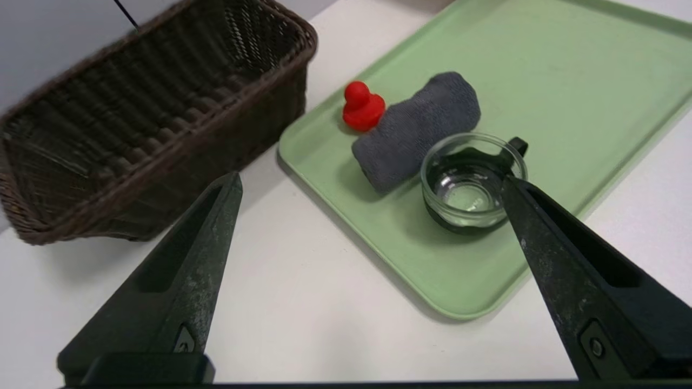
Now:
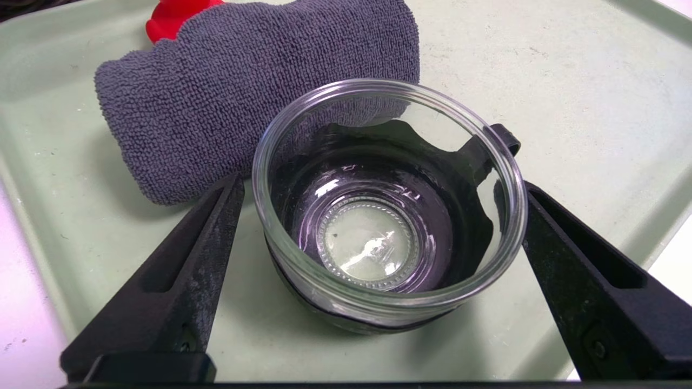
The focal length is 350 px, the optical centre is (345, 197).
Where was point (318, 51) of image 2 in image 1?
[434, 118]
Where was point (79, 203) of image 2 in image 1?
[344, 200]
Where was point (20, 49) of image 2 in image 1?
[292, 140]
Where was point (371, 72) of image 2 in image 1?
[457, 121]
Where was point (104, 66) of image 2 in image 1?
[355, 143]
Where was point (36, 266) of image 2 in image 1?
[338, 225]
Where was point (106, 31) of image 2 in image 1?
[319, 121]
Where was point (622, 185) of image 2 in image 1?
[611, 141]
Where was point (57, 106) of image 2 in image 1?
[316, 162]
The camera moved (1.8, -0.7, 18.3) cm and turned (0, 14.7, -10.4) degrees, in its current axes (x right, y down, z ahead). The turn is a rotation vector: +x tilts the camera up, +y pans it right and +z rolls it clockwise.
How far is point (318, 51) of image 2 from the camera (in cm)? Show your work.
In image 1: (434, 118)
Lens distortion: small
With the camera's turn undone = (434, 118) rotated by (0, -14.7, 10.4) degrees = (355, 130)
Disparity in y = 130 - 51 = 79 px
Pixels from centre = 130 - 197 = -67 px
Depth = (focal length * move down - pixels from centre * move ahead) / disparity = (350 * (-0.7) - (-67) * 18.3) / 79 = (-245 - (-1226.1)) / 79 = 981.1 / 79 = 12.4 cm
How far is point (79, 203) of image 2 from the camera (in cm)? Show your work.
In image 1: (344, 200)
Lens distortion: small
With the camera's turn undone = (344, 200) rotated by (0, -14.7, 10.4) degrees = (252, 192)
Disparity in x = 252 - 79 = 173 px
Pixels from centre = 252 - 345 = -93 px
Depth = (focal length * move right - pixels from centre * move ahead) / disparity = (350 * 1.8 - (-93) * 18.3) / 173 = (630 - (-1701.9)) / 173 = 2331.9 / 173 = 13.5 cm
